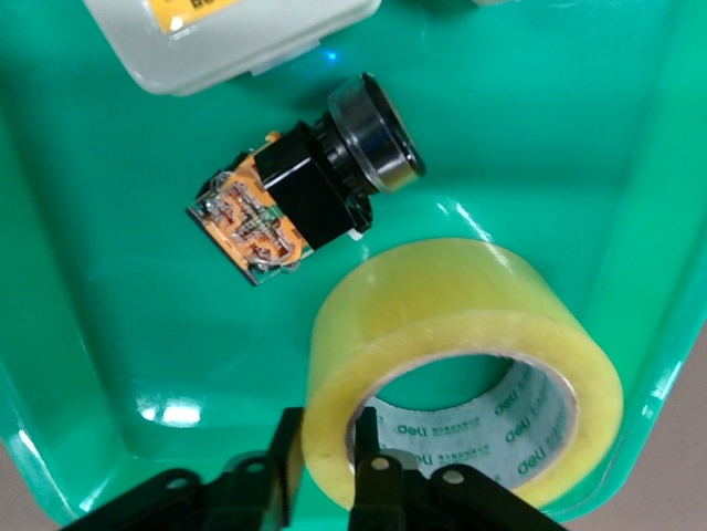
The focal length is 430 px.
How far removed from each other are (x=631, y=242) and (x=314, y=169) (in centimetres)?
12.8

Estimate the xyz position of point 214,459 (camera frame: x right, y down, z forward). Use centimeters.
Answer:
(-7.2, 9.6, 21.6)

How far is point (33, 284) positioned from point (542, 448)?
195mm

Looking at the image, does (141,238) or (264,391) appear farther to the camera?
(264,391)

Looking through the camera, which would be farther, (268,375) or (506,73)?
(268,375)

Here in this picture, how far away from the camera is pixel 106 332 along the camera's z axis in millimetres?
175

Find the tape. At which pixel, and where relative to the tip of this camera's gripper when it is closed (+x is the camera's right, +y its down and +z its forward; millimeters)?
(442, 299), offset (36, -54, -37)

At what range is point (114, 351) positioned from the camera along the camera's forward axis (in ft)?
0.591

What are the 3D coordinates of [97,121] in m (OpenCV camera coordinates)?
(-0.083, -0.047, 0.135)

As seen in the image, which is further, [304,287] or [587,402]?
[304,287]

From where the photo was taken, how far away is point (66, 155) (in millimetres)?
140

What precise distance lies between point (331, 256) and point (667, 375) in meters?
0.145

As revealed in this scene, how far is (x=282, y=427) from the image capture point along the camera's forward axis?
0.475 feet

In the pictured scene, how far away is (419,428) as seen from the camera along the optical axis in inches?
7.72

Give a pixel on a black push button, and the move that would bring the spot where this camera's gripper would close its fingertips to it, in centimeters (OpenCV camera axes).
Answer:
(320,188), offset (0.0, -8.6, -4.0)

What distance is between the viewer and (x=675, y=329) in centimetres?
16.5

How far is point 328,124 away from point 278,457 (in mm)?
98

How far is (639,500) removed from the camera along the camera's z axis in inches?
10.11

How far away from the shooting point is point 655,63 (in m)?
0.135
